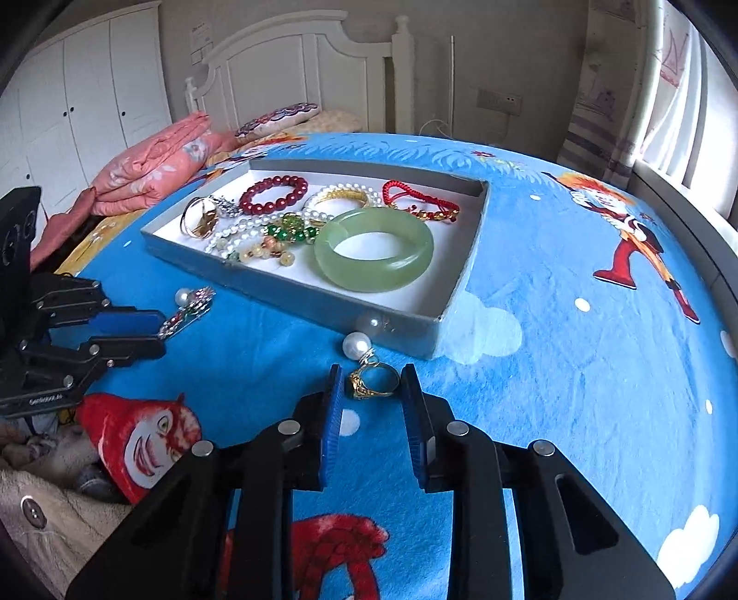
**Question:** distance from camera to pixel (398, 341) in cm? Roughly is fine.
**Answer:** 14

**Question:** What's the distance from my viewpoint to pixel (199, 259) in cm? Roughly is fine.
**Answer:** 17

**Question:** is the camera less than 16 centimeters away from pixel (342, 202)
Answer yes or no.
**Answer:** No

**Question:** How long would a straight line from pixel (342, 202) to pixel (320, 105) be in cm? Roughly is fine.
**Answer:** 121

**Question:** What's the z-distance of pixel (487, 124) from the camera in cm? Roughly is fine.
**Answer:** 90

**Question:** What distance separates pixel (320, 105) from the camera in cm? Roughly is fine.
**Answer:** 109

**Question:** What is the distance between pixel (262, 345) and pixel (487, 124), measured point to point in cm? Roughly is fine.
**Answer:** 118

